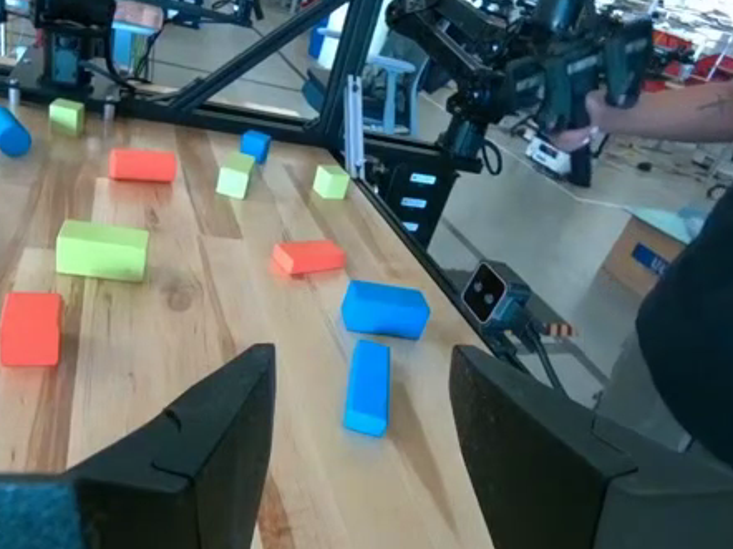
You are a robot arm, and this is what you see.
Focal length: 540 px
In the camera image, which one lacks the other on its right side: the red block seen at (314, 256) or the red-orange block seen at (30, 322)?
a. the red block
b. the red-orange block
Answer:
a. the red block
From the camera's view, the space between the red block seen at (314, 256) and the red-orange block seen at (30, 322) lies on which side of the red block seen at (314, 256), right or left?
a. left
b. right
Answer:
a. left
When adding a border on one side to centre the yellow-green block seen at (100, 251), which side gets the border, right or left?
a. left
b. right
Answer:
a. left
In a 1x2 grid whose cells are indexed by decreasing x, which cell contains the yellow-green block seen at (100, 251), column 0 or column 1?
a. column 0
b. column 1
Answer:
b. column 1
